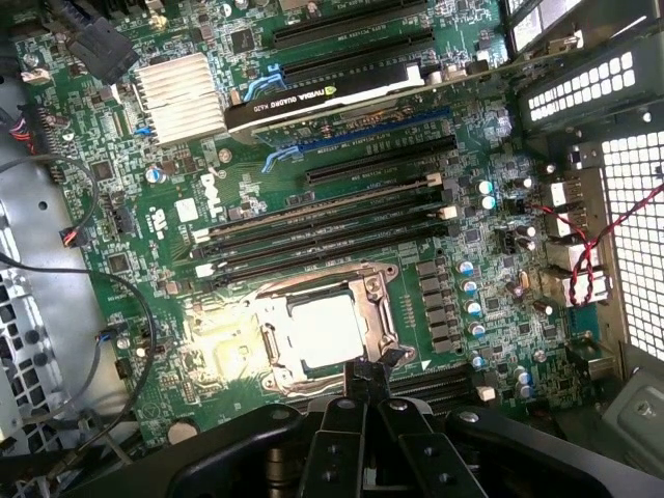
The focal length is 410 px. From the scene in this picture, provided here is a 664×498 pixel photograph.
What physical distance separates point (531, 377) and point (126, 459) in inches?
10.32

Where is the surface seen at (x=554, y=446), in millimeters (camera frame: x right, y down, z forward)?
(47, 41, 85)

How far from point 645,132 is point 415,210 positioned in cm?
11.6

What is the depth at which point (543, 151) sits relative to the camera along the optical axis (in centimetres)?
24.5

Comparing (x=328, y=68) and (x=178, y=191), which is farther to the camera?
(x=178, y=191)

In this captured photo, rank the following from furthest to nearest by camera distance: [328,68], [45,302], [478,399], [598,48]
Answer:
[45,302]
[478,399]
[328,68]
[598,48]

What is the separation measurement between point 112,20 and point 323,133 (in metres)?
0.15

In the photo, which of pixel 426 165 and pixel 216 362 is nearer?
pixel 426 165

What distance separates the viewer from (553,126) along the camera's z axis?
210mm

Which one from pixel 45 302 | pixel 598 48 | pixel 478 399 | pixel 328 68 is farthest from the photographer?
pixel 45 302

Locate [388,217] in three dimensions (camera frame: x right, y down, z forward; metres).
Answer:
(0.035, -0.022, 0.251)

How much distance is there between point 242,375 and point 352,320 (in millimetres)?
84

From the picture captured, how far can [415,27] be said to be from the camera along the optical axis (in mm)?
234

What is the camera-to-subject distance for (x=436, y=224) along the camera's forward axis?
24.9 cm

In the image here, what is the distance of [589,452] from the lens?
0.271 feet

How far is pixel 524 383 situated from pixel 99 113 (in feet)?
1.03

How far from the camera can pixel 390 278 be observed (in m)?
0.26

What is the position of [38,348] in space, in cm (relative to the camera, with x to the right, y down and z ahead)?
(-20.7, 6.7, 28.6)

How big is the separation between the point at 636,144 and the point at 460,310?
128 millimetres

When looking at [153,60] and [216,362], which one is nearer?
[153,60]

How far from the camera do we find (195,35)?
239mm

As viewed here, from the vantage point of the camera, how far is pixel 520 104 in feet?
0.78

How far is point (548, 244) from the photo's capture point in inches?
9.70
